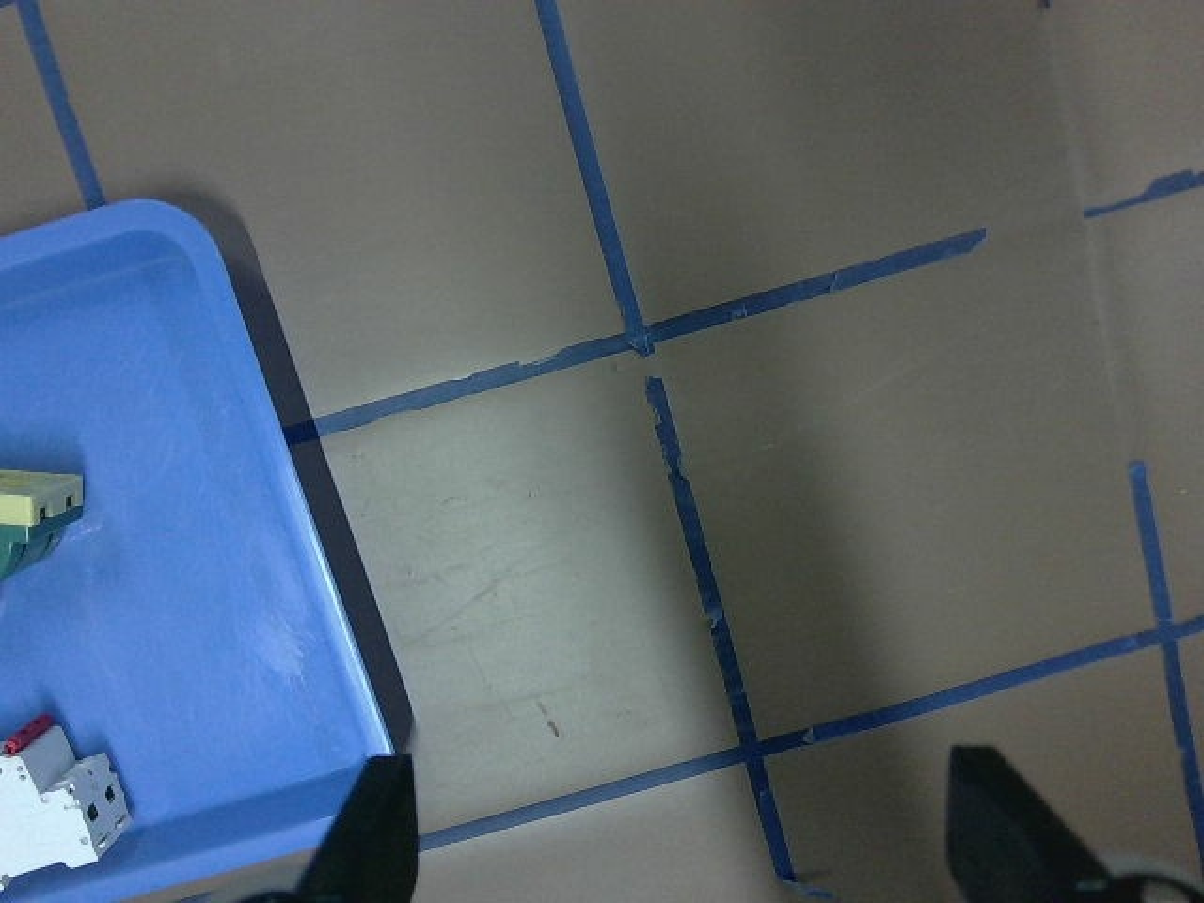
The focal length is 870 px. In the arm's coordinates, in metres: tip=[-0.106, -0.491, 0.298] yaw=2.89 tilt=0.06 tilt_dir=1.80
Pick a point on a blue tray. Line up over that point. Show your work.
Blue tray: pixel (181, 634)
Spot straight below the gripper: (614, 472)
Error right in the image: about -0.233 m
Error up in the image: about -0.083 m
Image right, in the arm's axes = (cos(yaw), sin(yaw)) = (cos(2.89), sin(2.89)) = (-0.969, 0.249)
Image up, in the arm's axes = (-sin(yaw), cos(yaw)) = (-0.249, -0.969)
Move = error right * image right + error up * image up = -0.233 * (-0.969, 0.249) + (-0.083) * (-0.249, -0.969) = (0.246, 0.022) m
New position = tip + move = (-0.106, -0.491) + (0.246, 0.022) = (0.140, -0.469) m
Distance to move = sqrt(0.246^2 + 0.022^2) = 0.247 m
Already lined up (within 0.02 m)? 0.247 >= 0.02, so no
